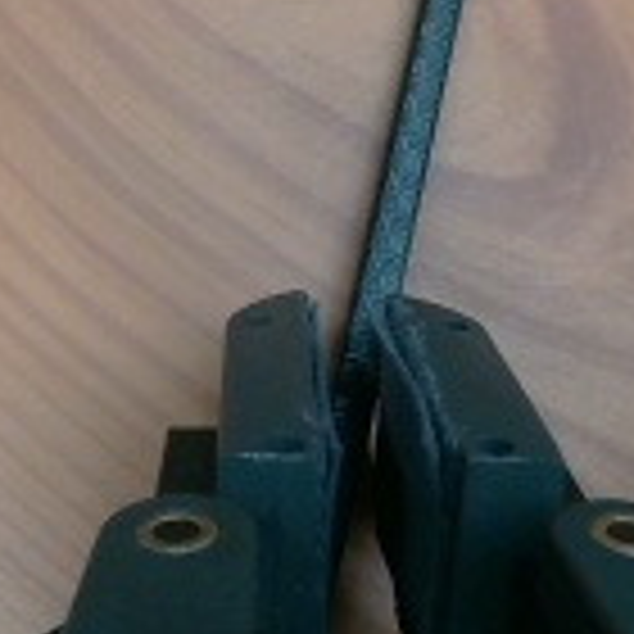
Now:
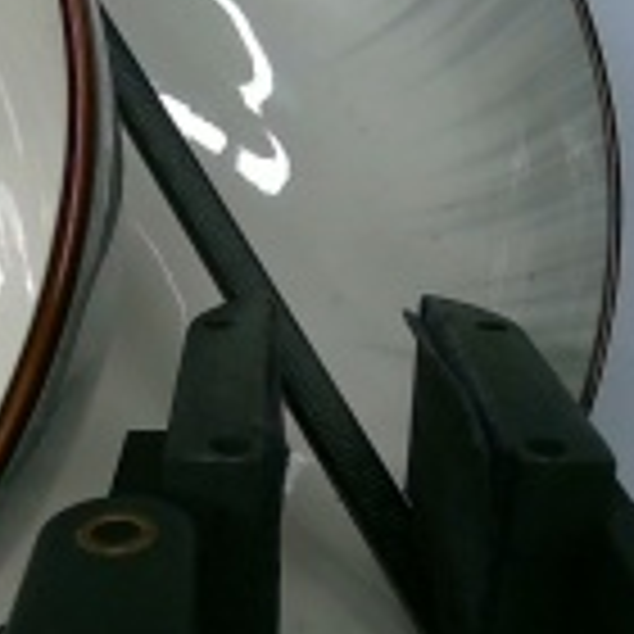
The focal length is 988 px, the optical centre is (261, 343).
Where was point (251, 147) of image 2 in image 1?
out of view
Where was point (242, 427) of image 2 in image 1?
on the gripper
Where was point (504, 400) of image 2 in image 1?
on the gripper
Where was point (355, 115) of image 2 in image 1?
out of view
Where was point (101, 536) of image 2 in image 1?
on the gripper
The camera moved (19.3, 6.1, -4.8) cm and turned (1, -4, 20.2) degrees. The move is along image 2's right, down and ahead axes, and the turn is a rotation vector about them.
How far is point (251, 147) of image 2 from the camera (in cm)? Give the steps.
In image 1: out of view, so can't triangulate
Estimated depth ≈ 14.5 cm
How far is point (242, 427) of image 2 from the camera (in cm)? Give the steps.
In image 1: it moves with the camera, so can't triangulate
Estimated depth ≈ 8.0 cm
